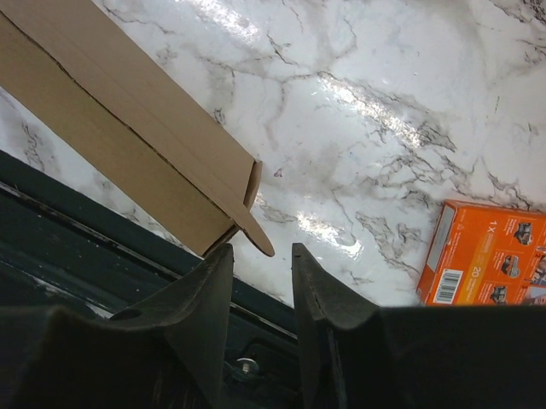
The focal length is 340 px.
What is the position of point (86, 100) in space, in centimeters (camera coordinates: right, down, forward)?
(-8.1, -4.5, 14.2)

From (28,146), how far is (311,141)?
24.1 centimetres

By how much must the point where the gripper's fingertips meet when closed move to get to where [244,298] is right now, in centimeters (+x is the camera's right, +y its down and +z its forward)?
(-2.5, 7.2, 18.3)

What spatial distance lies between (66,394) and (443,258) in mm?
310

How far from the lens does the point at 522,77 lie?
27.0 centimetres

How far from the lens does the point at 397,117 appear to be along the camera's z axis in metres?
0.279

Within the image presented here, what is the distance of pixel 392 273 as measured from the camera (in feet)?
1.062

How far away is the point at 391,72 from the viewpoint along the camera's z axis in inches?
10.54

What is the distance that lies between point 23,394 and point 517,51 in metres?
0.348

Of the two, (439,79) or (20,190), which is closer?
(439,79)

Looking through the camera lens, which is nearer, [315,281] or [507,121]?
[315,281]

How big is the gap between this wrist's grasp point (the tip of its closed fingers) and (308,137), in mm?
159

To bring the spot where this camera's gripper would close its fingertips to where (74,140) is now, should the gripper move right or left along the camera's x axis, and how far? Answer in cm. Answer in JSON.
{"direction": "left", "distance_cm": 8.4}

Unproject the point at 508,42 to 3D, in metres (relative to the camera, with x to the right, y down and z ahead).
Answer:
(0.184, -0.130, 0.262)

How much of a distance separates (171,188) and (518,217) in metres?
0.285

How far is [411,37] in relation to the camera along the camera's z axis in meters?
0.260

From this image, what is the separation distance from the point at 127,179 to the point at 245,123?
0.143 metres

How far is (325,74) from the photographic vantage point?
0.268 m

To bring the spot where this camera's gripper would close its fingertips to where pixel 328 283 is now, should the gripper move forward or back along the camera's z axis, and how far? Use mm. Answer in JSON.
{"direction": "back", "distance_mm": 54}

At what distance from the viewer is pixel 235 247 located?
0.313 meters

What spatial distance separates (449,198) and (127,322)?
30.1 centimetres

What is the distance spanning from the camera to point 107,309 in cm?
33.0

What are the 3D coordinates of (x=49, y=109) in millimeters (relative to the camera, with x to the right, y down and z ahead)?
(-98, -42, 144)

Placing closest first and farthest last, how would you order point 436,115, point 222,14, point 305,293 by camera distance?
point 305,293, point 222,14, point 436,115

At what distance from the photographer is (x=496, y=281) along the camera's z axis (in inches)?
11.79

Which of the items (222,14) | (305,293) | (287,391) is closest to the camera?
(305,293)

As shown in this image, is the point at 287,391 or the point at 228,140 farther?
the point at 287,391
